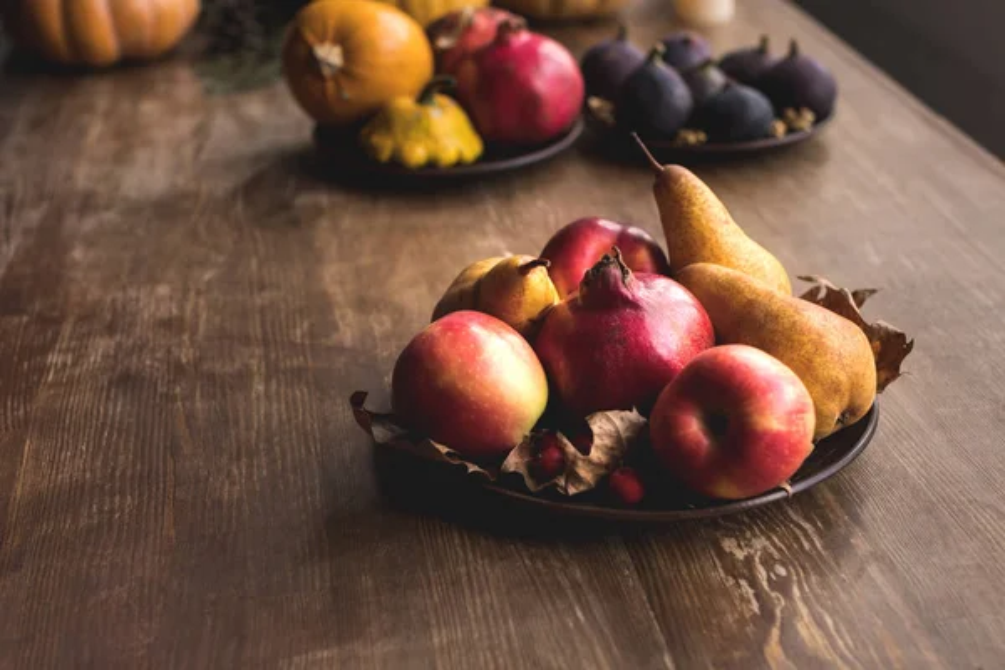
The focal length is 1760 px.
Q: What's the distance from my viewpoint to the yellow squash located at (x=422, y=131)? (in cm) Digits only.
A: 121.5
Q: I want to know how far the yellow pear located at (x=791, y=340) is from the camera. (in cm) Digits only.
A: 81.5
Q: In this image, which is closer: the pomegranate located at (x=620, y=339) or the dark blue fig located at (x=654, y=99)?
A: pomegranate
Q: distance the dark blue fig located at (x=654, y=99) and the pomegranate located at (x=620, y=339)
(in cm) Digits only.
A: 44.3
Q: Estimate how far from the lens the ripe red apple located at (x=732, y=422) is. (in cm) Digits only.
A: 76.3
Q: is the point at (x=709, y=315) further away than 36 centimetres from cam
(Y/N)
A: Y
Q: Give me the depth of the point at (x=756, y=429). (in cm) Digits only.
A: 75.9
